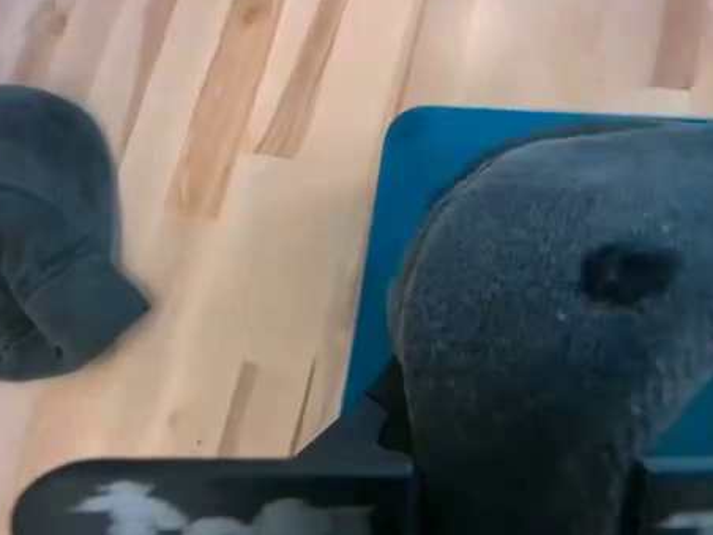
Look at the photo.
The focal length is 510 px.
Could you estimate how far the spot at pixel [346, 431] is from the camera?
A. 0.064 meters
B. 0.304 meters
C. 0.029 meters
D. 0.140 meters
A
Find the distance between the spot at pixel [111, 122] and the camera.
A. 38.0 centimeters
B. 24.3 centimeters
A
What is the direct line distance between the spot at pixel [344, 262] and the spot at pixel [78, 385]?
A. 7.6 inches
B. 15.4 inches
A
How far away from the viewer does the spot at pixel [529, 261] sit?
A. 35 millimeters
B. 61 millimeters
B
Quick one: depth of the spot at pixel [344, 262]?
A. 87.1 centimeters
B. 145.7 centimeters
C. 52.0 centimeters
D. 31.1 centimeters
D
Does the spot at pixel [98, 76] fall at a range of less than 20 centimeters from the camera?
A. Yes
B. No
B
